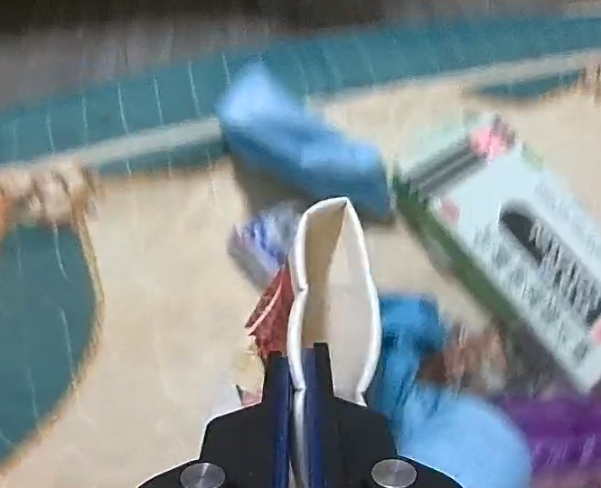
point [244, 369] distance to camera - 21 cm
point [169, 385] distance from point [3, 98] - 52 cm
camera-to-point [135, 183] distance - 25 cm
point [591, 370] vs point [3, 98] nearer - point [591, 370]
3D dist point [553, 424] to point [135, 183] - 20 cm
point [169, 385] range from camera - 21 cm
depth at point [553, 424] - 18 cm
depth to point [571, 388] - 20 cm
